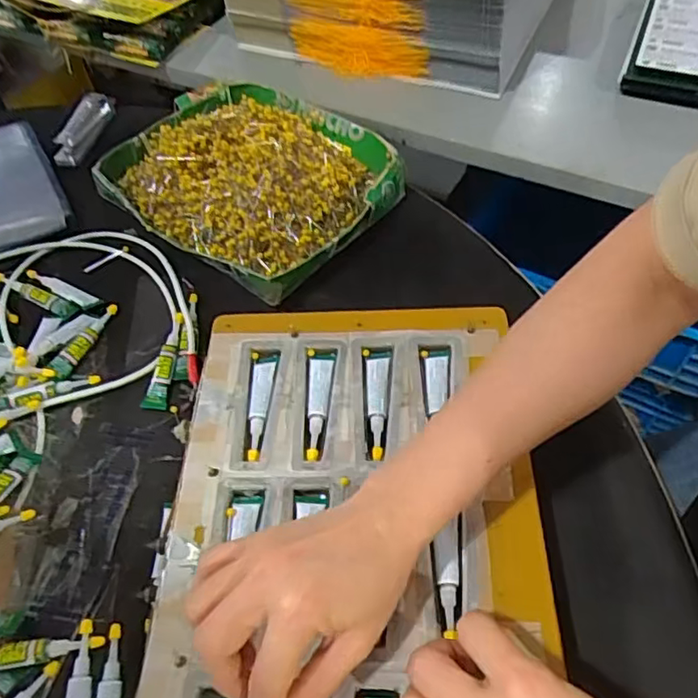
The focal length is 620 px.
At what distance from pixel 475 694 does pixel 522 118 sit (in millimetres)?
615

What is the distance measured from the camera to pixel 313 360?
1.523ft

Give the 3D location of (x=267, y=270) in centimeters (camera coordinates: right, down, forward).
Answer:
(-7.3, -7.1, 55.8)

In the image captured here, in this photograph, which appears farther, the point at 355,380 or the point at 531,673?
the point at 355,380

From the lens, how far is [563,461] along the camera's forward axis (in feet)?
1.450

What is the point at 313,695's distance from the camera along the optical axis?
0.985 feet

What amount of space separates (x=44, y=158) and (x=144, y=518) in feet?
1.434

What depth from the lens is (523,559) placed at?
36.5 centimetres

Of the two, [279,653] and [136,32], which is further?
[136,32]

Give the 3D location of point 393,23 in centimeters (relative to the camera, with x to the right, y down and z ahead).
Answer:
(5.1, -36.8, 69.6)

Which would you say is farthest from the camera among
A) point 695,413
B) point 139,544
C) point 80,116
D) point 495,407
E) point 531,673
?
point 695,413

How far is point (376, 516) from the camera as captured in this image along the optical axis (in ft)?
1.069

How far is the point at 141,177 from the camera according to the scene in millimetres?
629

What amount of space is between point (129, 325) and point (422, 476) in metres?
0.329

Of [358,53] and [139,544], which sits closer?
[139,544]

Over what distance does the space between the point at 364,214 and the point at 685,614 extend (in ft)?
1.305

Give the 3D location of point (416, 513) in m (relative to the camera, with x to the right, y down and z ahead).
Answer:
(0.036, 0.087, 0.326)

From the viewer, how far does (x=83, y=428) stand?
48.8 cm

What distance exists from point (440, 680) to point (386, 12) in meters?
0.668

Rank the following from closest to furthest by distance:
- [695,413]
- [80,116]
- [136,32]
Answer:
1. [80,116]
2. [136,32]
3. [695,413]

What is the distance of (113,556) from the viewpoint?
0.422 metres

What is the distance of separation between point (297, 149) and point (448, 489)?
397mm

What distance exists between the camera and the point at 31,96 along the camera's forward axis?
0.891 metres
